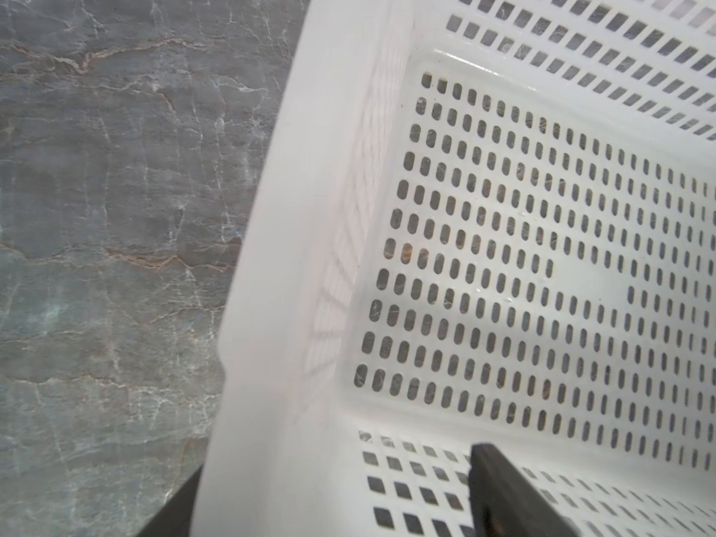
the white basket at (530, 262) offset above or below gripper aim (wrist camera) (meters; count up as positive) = 0.01
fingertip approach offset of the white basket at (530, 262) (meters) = 0.10
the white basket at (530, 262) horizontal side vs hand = right
